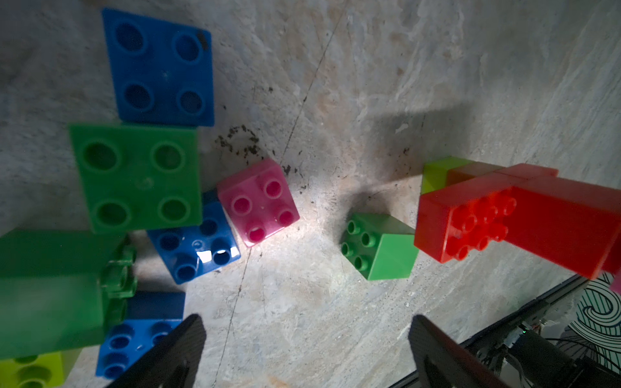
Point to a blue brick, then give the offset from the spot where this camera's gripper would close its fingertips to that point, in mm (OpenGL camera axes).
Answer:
[193,244], offset (-53, 30, -6)

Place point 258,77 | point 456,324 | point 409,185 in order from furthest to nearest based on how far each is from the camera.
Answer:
point 456,324, point 409,185, point 258,77

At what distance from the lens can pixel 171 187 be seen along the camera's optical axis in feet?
0.236

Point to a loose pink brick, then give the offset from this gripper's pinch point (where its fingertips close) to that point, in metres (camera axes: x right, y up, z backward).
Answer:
(257, 202), offset (-0.024, 0.048, -0.014)

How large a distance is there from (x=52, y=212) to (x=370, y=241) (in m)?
0.157

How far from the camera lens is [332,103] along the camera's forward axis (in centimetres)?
12.9

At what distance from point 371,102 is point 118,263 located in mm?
156

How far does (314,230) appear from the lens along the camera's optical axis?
153 millimetres

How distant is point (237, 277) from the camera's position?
14.1cm

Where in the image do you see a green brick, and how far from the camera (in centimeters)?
(101,188), 6.5 centimeters

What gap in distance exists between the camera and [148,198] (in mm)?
70

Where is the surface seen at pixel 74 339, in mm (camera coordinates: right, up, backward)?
(-89, -51, -83)

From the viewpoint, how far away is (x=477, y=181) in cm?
13.0

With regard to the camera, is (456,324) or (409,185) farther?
(456,324)

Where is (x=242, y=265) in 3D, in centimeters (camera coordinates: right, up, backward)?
(-4.1, -4.0, -13.9)

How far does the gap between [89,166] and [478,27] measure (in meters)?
0.228

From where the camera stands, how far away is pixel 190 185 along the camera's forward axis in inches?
2.93

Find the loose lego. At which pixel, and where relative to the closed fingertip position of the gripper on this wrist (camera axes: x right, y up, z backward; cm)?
(138, 175), offset (-5.2, 5.7, 2.8)

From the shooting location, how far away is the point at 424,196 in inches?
4.83

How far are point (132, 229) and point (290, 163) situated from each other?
0.082m
